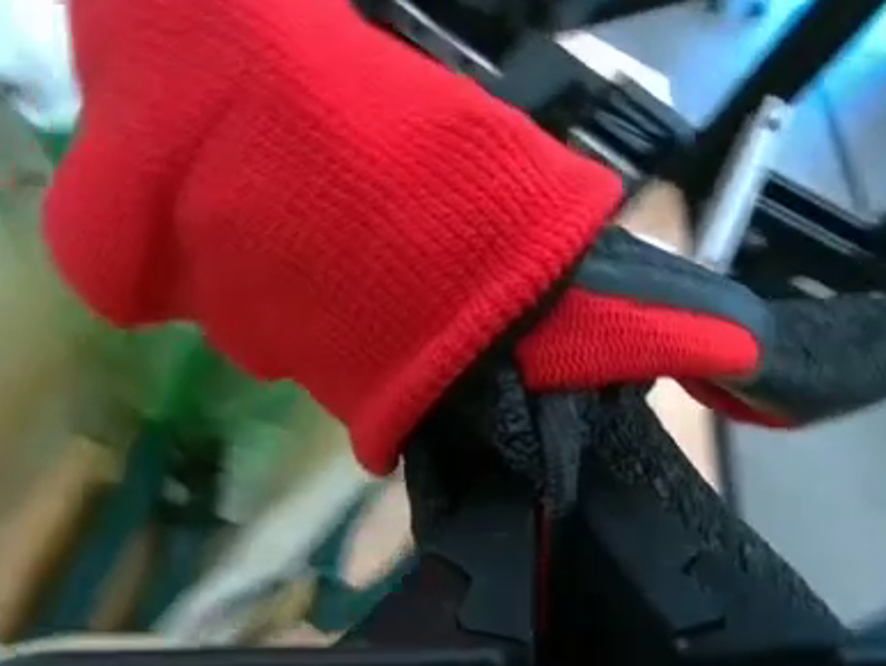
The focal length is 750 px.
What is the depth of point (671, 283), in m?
0.10
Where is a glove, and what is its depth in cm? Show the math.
Position in the image: (311, 203)
Edges: (344, 420), (527, 121)
Size in pixels = sqrt((527 - 344)^2 + (420 - 121)^2) = 351 px
Actual size: about 4.6 cm
Distance = focal length * actual size / size in pixels = 750 * 4.6 / 351 = 9.8 cm
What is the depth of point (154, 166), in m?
0.10
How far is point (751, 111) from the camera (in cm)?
58.8
